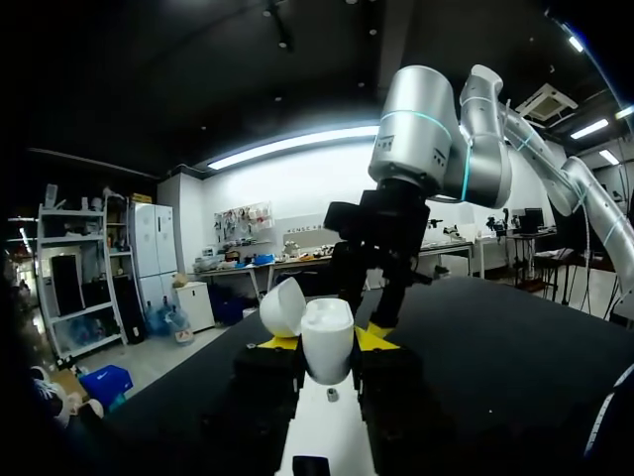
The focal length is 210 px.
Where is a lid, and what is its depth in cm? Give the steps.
Pixel: (282, 304)
Endpoints: (272, 288), (297, 337)
Size in pixels = sqrt((297 - 272)**2 + (337 - 288)**2) = 55 px
Real size ~ 2.7 cm
Depth = focal length * real size / size in pixels = 210 * 2.7 / 55 = 10.3 cm
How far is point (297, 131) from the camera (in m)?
2.76
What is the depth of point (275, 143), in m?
2.68
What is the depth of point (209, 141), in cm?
290.5
